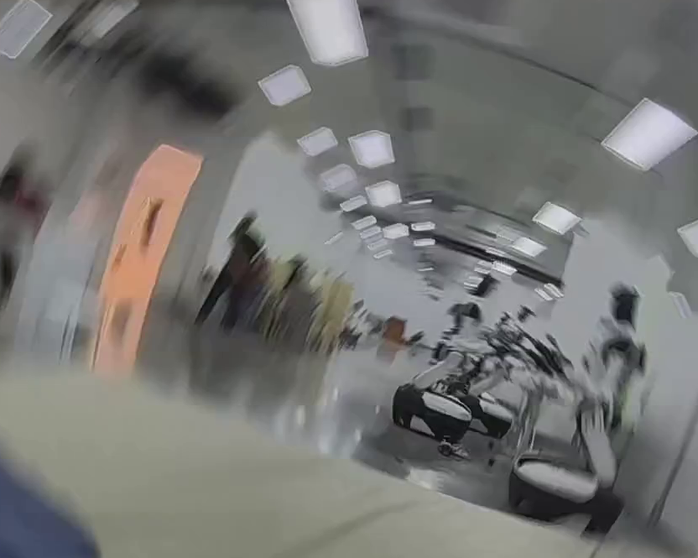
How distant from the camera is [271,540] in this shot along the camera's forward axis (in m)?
0.709

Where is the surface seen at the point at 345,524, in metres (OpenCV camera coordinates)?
(-0.013, 0.476, 0.849)

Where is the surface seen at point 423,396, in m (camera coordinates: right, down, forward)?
(0.662, 1.036, 4.123)

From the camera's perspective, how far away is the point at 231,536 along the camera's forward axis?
2.275 ft

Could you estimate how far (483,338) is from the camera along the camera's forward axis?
13.439ft

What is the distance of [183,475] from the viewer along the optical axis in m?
0.945

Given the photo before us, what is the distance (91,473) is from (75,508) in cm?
17.7

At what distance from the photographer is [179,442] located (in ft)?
3.941

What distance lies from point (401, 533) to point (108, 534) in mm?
556

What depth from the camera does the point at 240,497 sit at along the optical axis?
2.932ft

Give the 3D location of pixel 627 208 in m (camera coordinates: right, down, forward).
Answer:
(3.936, -1.222, 6.190)

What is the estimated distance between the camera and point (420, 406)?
13.387 feet

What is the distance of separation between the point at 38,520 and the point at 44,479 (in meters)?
0.181

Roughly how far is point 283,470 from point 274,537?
0.440 meters

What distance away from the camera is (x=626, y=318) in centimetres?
258.6

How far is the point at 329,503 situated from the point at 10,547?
2.204ft

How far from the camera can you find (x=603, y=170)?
637.4 cm
